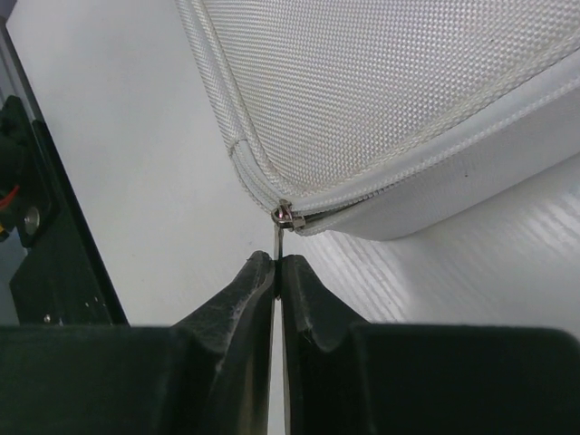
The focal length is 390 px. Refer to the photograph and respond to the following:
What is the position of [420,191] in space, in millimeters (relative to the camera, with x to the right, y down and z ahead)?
(47, -9, 141)

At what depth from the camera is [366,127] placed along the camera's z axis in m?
0.128

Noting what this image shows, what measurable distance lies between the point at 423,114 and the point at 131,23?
34.8cm

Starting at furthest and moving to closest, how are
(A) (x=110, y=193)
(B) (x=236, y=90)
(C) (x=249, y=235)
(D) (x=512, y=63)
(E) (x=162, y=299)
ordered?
(A) (x=110, y=193) → (E) (x=162, y=299) → (C) (x=249, y=235) → (B) (x=236, y=90) → (D) (x=512, y=63)

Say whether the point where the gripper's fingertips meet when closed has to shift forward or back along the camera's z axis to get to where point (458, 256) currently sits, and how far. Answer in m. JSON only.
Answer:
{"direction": "forward", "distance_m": 0.040}

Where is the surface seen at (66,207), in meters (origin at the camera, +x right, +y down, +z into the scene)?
(-0.225, -0.011, 0.388)

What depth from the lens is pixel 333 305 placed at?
93 mm

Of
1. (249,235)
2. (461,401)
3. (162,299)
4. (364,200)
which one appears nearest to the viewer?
(461,401)

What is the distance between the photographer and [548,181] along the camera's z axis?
173 millimetres

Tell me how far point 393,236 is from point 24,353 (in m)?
0.179

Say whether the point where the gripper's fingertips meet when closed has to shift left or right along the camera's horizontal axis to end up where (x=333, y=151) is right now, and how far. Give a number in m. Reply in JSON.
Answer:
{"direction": "right", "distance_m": 0.019}

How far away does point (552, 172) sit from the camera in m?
0.173

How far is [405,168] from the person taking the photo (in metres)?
0.115

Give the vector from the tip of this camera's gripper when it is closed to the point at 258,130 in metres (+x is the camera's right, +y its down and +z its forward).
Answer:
(-0.008, -0.051, 0.002)

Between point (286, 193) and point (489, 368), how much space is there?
10.9 centimetres

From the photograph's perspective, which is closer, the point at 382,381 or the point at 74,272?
the point at 382,381

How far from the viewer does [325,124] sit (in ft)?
0.445

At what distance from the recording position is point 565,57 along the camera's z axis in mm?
96

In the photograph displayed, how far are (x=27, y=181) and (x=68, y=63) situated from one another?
13.8 centimetres

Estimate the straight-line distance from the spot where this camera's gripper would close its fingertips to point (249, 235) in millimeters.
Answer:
113

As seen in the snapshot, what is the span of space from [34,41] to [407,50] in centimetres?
52.9

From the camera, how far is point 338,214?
135mm

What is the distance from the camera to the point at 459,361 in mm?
33

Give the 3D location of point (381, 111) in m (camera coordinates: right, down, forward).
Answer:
(0.029, -0.034, 0.125)

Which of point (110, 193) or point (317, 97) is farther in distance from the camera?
point (110, 193)

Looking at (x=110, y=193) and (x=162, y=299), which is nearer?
(x=162, y=299)

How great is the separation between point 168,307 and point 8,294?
26.6 centimetres
